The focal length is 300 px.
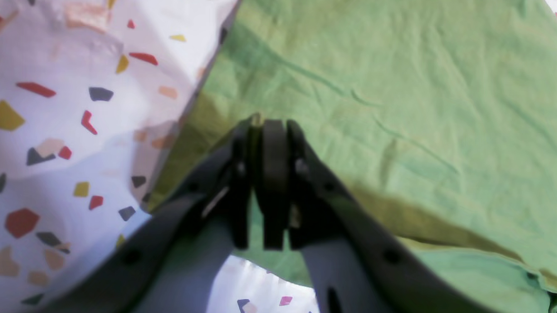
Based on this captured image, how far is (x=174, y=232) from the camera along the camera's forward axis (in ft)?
0.228

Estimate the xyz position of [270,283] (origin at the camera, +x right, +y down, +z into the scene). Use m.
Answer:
(-0.006, 0.085, 0.201)

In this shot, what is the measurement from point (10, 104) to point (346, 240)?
159 mm

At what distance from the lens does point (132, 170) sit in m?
0.158

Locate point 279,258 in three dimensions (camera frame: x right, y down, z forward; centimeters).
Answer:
(0.0, 6.8, 20.0)

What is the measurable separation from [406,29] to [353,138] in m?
0.084

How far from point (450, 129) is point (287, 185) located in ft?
0.655

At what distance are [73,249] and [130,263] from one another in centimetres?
11.9

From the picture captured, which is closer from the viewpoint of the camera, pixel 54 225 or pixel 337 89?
pixel 54 225

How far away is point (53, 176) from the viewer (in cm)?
14.4

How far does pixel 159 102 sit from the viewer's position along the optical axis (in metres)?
0.158

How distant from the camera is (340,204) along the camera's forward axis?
0.081 metres

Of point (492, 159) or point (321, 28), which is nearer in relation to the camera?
point (321, 28)

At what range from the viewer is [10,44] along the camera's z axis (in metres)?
0.130

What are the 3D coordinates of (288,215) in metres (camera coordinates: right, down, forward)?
(0.003, 0.020, 0.101)

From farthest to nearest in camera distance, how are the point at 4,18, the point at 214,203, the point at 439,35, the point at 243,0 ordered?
1. the point at 439,35
2. the point at 243,0
3. the point at 4,18
4. the point at 214,203

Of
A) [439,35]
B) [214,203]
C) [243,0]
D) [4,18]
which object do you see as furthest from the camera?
[439,35]

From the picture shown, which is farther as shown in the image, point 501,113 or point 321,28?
point 501,113

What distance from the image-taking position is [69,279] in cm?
15.3

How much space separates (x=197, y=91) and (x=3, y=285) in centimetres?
13.8

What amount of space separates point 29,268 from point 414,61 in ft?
0.866

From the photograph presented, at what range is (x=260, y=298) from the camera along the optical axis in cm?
20.0

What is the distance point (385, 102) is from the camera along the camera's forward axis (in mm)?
215
